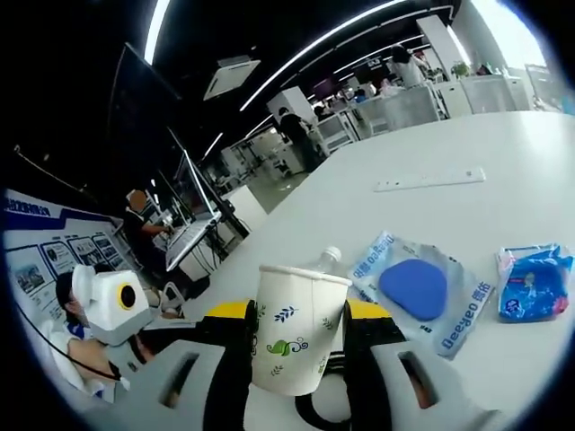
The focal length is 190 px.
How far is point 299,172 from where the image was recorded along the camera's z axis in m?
4.167

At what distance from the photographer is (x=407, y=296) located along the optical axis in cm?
19.7

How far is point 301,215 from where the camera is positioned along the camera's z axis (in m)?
0.605

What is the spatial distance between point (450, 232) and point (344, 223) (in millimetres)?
246

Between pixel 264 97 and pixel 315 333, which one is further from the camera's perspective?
pixel 264 97

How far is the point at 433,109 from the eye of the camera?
88.8 cm

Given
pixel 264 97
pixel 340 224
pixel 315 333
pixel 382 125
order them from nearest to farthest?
pixel 315 333, pixel 340 224, pixel 382 125, pixel 264 97

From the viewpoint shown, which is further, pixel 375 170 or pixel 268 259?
pixel 375 170

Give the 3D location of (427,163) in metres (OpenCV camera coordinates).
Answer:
(0.367, -0.154, 0.422)

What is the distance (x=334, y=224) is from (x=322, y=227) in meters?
0.033

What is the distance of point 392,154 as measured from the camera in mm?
602

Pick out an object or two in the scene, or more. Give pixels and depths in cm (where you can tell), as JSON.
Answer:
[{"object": "white table", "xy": [503, 152]}, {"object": "blue packet", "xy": [535, 281]}, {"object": "white strip", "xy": [430, 180], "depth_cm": 36.2}, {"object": "paper cup", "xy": [295, 328], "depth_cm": 8.6}]

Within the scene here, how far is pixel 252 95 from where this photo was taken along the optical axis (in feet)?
13.578

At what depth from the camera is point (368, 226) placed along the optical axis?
37.5 cm

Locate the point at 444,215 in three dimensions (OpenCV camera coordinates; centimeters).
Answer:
(26.7, -0.5, 26.5)

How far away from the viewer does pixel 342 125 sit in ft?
8.269

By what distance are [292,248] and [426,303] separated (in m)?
0.342

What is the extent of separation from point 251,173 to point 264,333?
5198 millimetres
